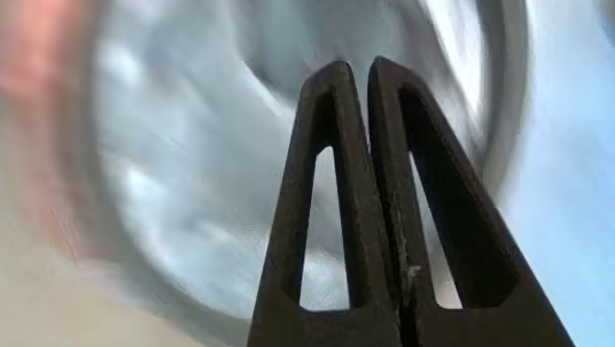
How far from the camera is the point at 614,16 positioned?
0.921 meters

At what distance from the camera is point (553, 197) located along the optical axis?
3.206ft

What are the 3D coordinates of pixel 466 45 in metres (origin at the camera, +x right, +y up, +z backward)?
(0.087, 0.072, -0.413)

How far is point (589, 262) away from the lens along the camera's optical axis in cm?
104.7

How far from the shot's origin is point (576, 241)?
1.022m

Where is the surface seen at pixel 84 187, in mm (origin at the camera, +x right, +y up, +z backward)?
(-90, -5, -301)

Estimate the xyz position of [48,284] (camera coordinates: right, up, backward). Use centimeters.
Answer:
(-20.3, -8.5, -59.1)

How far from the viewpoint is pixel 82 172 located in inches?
11.76

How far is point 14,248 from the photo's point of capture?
561mm

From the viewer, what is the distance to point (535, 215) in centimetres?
96.2

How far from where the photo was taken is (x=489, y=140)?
421mm

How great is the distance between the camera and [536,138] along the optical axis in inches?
36.62
